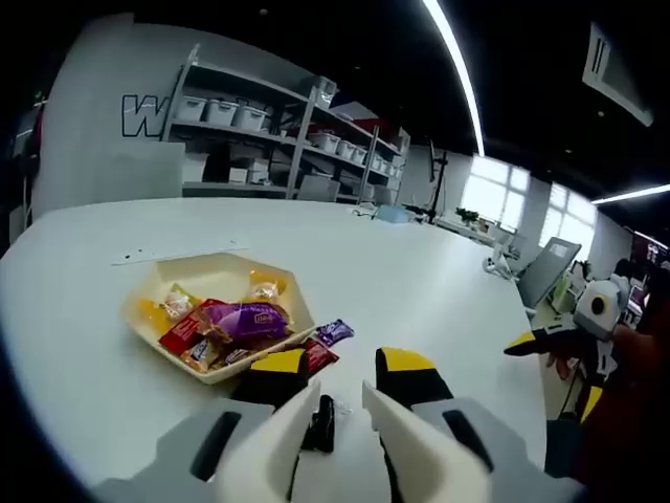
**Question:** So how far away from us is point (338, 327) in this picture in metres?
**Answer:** 0.24 metres

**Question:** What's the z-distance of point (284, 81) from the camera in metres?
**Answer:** 2.19 metres

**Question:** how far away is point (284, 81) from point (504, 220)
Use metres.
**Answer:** 5.29 metres

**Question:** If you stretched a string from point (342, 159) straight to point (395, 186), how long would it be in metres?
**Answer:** 2.00 metres

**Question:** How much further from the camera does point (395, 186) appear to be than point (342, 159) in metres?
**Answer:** 1.64 metres

